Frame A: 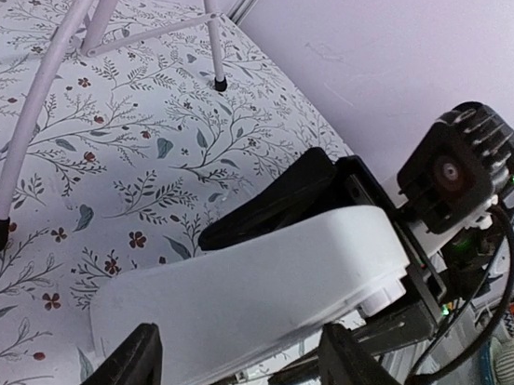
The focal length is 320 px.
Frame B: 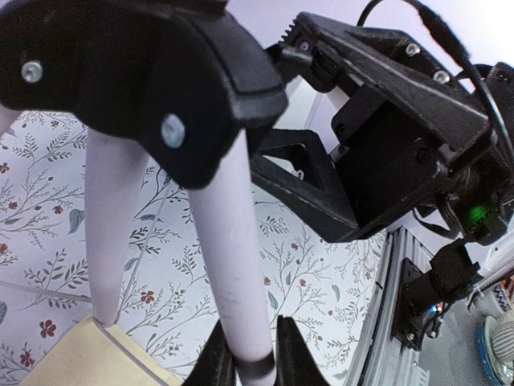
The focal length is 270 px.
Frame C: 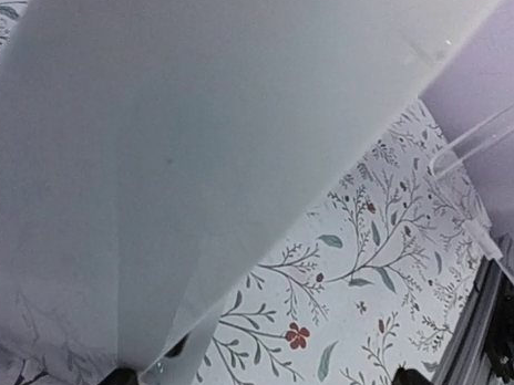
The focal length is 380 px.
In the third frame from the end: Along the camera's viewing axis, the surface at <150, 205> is 28.8 centimeters out.
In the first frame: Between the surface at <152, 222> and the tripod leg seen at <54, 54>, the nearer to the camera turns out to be the tripod leg seen at <54, 54>.
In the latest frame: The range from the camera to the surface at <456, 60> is 56.0 centimeters.
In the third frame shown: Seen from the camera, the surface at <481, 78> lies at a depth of 54.1 centimeters.
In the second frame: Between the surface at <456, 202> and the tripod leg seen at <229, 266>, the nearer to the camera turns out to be the tripod leg seen at <229, 266>.
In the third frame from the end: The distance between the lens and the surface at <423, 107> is 61.8 centimeters.
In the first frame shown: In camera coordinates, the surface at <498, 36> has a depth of 47.1 centimeters.
